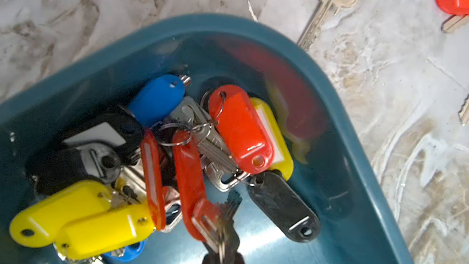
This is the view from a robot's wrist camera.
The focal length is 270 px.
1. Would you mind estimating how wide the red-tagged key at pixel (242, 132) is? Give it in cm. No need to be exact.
2
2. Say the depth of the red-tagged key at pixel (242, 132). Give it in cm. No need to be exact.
12
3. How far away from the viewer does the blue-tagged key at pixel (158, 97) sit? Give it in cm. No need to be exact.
12
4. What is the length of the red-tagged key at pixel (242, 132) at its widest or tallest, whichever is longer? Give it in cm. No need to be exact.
4
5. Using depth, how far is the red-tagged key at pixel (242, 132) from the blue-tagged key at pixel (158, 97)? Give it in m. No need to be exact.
0.04
